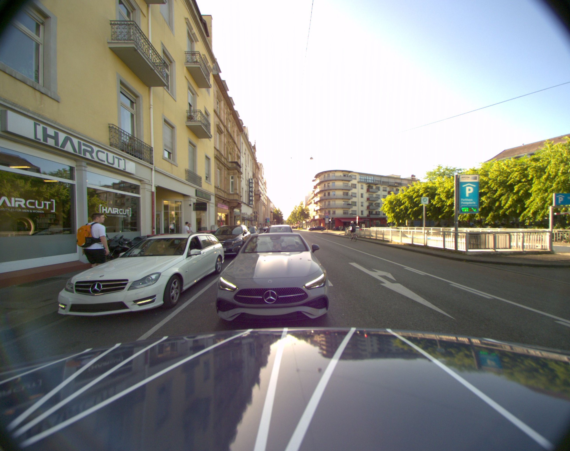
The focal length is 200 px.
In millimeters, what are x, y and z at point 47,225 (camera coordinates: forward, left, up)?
(9806, 11708, 99)

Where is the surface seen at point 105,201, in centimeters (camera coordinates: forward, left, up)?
(1111, 1000, 146)

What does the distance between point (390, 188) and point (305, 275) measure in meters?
77.2

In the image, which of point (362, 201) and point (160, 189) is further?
point (362, 201)

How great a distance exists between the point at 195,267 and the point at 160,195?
10.8m

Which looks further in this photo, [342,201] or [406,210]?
[342,201]

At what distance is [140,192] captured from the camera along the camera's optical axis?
9.52 meters

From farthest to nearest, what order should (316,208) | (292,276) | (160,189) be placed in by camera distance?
(316,208), (160,189), (292,276)

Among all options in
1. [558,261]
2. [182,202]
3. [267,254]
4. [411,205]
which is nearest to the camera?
[267,254]

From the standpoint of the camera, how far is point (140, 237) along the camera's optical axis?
9589 mm

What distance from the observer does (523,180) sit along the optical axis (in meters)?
16.5

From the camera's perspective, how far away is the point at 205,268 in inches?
221

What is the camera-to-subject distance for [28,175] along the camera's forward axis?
5366mm

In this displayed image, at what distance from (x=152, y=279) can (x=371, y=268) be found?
696 cm

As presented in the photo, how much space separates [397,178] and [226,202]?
69.1 meters

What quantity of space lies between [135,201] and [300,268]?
9.68 meters

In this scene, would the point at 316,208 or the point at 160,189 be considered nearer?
the point at 160,189

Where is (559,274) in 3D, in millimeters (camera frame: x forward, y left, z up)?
(6705, -9178, -1549)

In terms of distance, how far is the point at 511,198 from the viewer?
17.2m

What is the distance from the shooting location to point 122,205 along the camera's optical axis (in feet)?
36.5

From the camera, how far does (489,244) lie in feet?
31.2

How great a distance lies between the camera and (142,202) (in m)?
9.58

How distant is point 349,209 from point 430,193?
3602 centimetres
